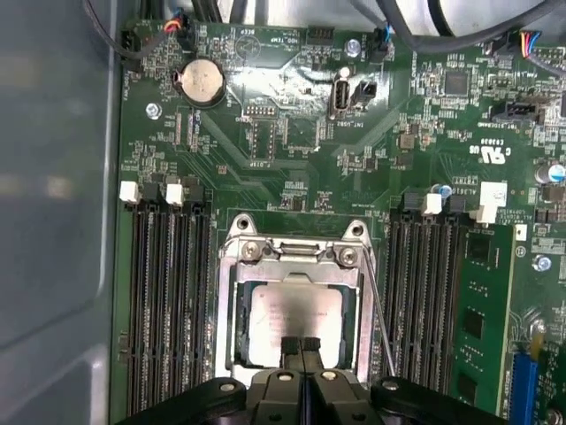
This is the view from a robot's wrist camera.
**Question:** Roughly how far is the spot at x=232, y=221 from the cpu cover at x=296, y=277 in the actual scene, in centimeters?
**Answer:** 4.1 centimeters.

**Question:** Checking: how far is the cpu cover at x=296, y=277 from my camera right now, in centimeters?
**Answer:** 16.5 centimeters.

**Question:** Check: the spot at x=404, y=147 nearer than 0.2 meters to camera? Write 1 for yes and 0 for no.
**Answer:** 1

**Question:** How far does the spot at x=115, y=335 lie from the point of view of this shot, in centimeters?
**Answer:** 17.2 centimeters.

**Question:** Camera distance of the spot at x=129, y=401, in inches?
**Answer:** 6.8 inches.

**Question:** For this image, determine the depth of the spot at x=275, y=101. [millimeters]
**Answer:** 170 millimeters.

